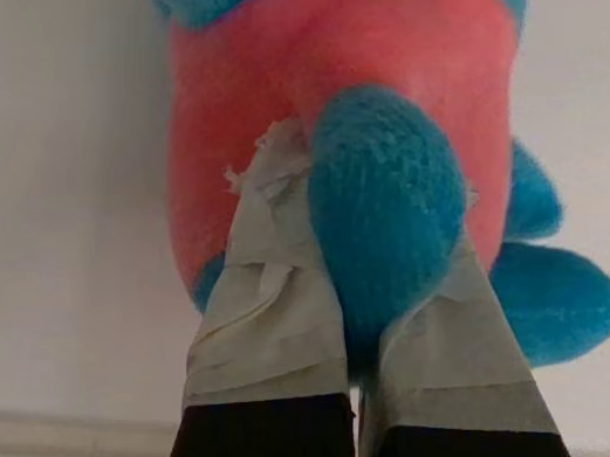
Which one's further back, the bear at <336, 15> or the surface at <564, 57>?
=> surface at <564, 57>
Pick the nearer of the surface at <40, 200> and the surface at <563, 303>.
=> surface at <563, 303>
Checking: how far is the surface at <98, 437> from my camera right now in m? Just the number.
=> 0.198
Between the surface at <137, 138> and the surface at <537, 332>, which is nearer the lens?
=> surface at <537, 332>
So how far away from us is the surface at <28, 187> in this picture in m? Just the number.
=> 0.204
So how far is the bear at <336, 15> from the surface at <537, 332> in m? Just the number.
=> 0.071
